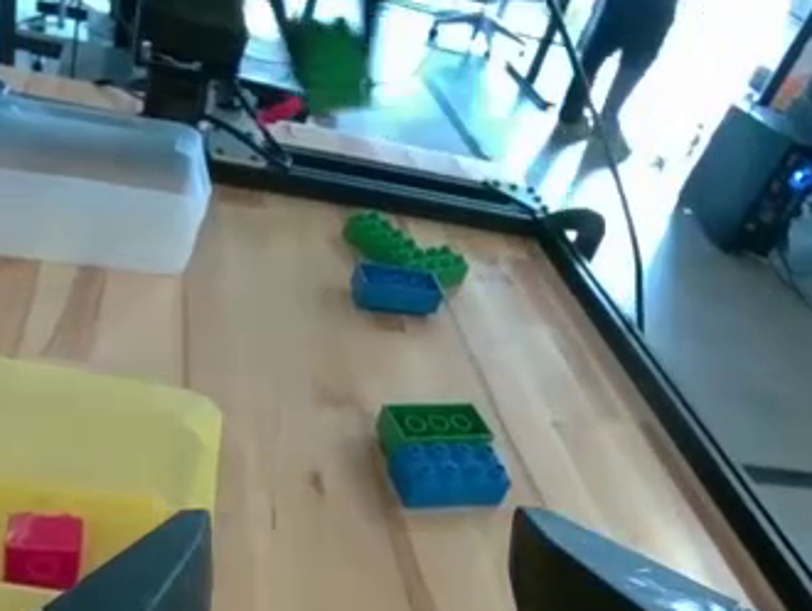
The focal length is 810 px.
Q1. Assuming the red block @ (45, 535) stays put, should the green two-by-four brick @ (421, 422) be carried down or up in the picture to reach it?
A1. down

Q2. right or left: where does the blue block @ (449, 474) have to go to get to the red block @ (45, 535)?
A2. left

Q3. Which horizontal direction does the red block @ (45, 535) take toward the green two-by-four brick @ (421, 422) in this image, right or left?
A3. right

